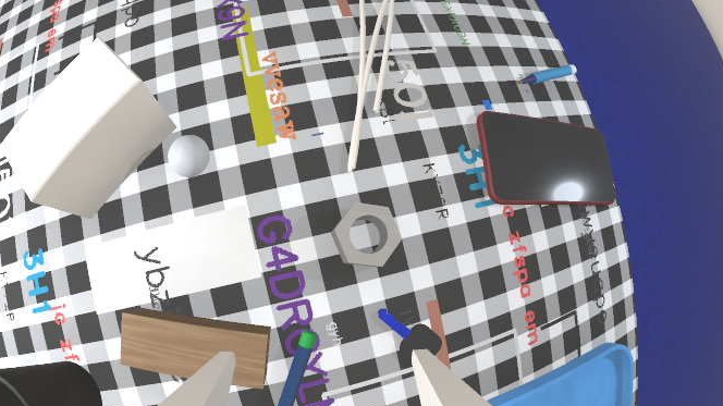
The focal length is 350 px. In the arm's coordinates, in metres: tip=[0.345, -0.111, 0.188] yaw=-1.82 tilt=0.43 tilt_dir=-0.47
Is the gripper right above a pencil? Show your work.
Pencil: at (293, 380)
Spot straight below the gripper: (310, 324)
Offset right in the picture ≈ -0.012 m
Offset up in the picture ≈ -0.036 m
Picture right, in the arm's axes = (cos(yaw), sin(yaw)) = (cos(-1.82), sin(-1.82)) = (-0.247, -0.969)
Picture up, in the arm's axes = (-sin(yaw), cos(yaw)) = (0.969, -0.247)
Move = offset right * picture right + offset up * picture up = -0.012 * (-0.247, -0.969) + (-0.036) * (0.969, -0.247) = (-0.032, 0.021) m
Target = tip + move = (0.345, -0.111) + (-0.032, 0.021) = (0.313, -0.090) m
Distance to move = sqrt((-0.032)^2 + 0.021^2) = 0.038 m
Lined up (within 0.02 m)? 0.038 >= 0.02, so no
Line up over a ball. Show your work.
Ball: at (188, 156)
Spot straight below the gripper: (310, 324)
Offset right in the picture ≈ -0.078 m
Offset up in the picture ≈ 0.108 m
Picture right, in the arm's axes = (cos(yaw), sin(yaw)) = (cos(-1.82), sin(-1.82)) = (-0.247, -0.969)
Picture up, in the arm's axes = (-sin(yaw), cos(yaw)) = (0.969, -0.247)
Move = offset right * picture right + offset up * picture up = -0.078 * (-0.247, -0.969) + 0.108 * (0.969, -0.247) = (0.124, 0.049) m
Target = tip + move = (0.345, -0.111) + (0.124, 0.049) = (0.469, -0.062) m
Distance to move = sqrt(0.124^2 + 0.049^2) = 0.133 m
Lined up before the move (within 0.02 m)? 0.133 >= 0.02, so no
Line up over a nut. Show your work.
Nut: at (382, 226)
Spot straight below the gripper: (310, 324)
Offset right in the picture ≈ 0.048 m
Offset up in the picture ≈ 0.065 m
Picture right, in the arm's axes = (cos(yaw), sin(yaw)) = (cos(-1.82), sin(-1.82)) = (-0.247, -0.969)
Picture up, in the arm's axes = (-sin(yaw), cos(yaw)) = (0.969, -0.247)
Move = offset right * picture right + offset up * picture up = 0.048 * (-0.247, -0.969) + 0.065 * (0.969, -0.247) = (0.051, -0.063) m
Target = tip + move = (0.345, -0.111) + (0.051, -0.063) = (0.396, -0.174) m
Distance to move = sqrt(0.051^2 + (-0.063)^2) = 0.081 m
Lined up before the move (within 0.02 m)? 0.081 >= 0.02, so no
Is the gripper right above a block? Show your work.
Block: at (193, 344)
Spot straight below the gripper: (310, 324)
Offset right in the picture ≈ -0.072 m
Offset up in the picture ≈ -0.008 m
Picture right, in the arm's axes = (cos(yaw), sin(yaw)) = (cos(-1.82), sin(-1.82)) = (-0.247, -0.969)
Picture up, in the arm's axes = (-sin(yaw), cos(yaw)) = (0.969, -0.247)
Move = offset right * picture right + offset up * picture up = -0.072 * (-0.247, -0.969) + (-0.008) * (0.969, -0.247) = (0.010, 0.072) m
Target = tip + move = (0.345, -0.111) + (0.010, 0.072) = (0.355, -0.039) m
Distance to move = sqrt(0.010^2 + 0.072^2) = 0.073 m
Lined up (within 0.02 m)? 0.073 >= 0.02, so no
